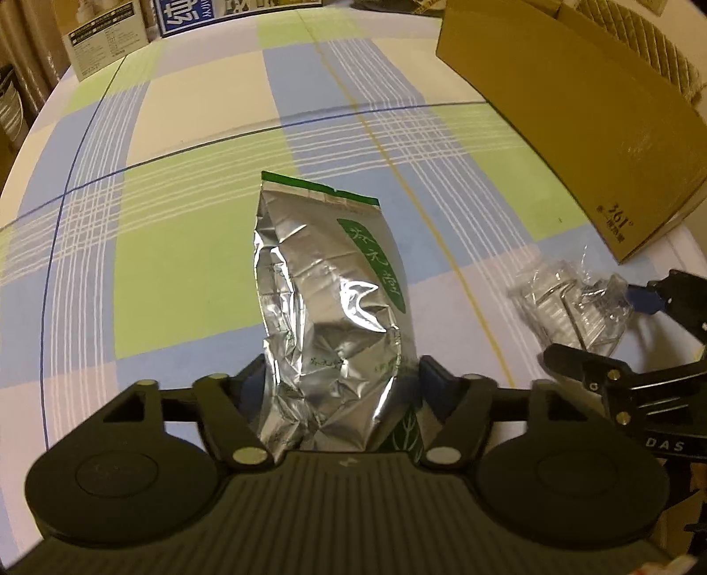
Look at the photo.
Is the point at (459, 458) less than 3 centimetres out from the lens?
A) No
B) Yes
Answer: A
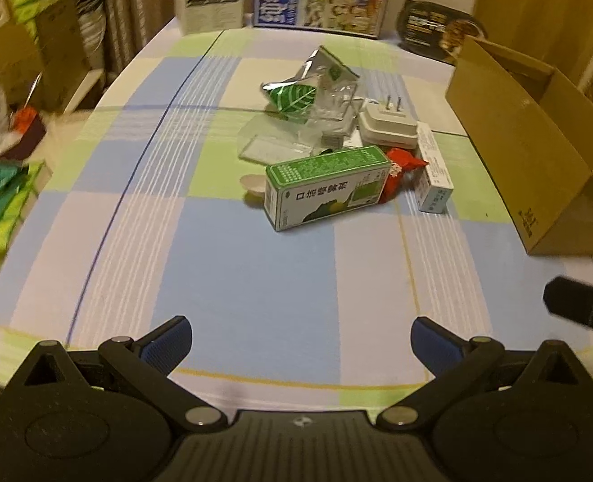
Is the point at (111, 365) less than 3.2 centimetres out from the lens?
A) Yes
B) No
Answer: B
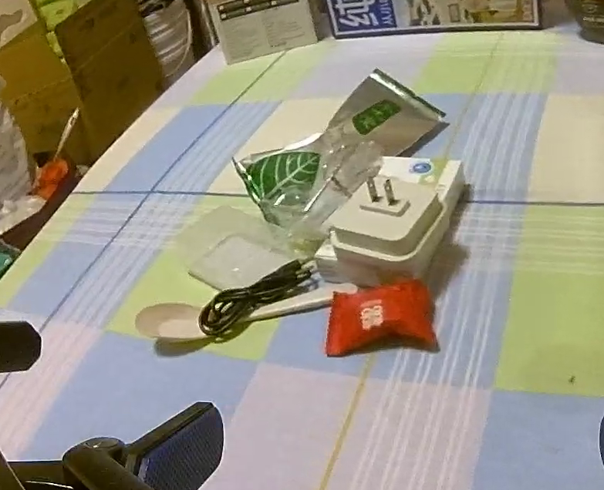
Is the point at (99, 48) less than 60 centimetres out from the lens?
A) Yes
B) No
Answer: B
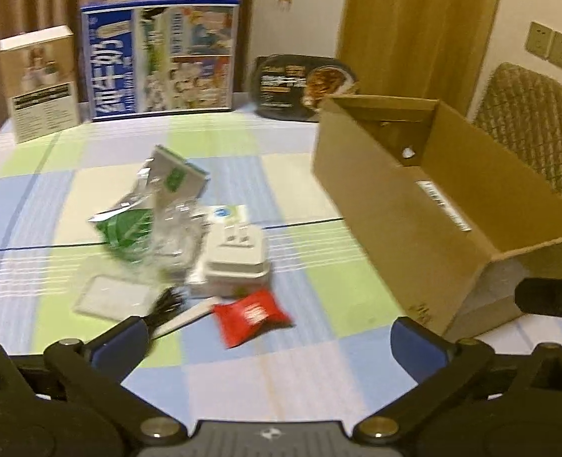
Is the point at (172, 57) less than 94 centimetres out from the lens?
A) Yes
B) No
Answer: A
